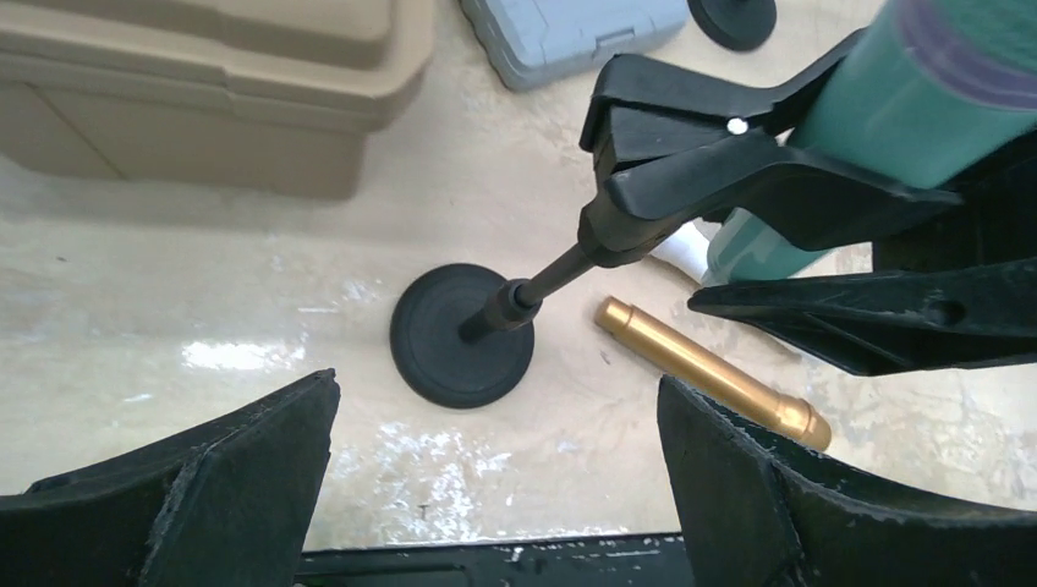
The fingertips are 25 centimetres off the work surface.
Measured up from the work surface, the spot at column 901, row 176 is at 32 centimetres.
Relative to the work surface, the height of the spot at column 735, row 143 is 31 centimetres.
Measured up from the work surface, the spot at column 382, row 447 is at 0 centimetres.
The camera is 40 centimetres above the work surface.
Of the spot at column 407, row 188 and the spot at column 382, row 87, the spot at column 382, row 87 is higher.
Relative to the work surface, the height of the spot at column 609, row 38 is 5 centimetres.
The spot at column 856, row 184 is 32 centimetres above the work surface.
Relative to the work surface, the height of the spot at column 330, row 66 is 19 centimetres.
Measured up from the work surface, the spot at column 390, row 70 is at 19 centimetres.
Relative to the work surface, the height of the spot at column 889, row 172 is 32 centimetres.
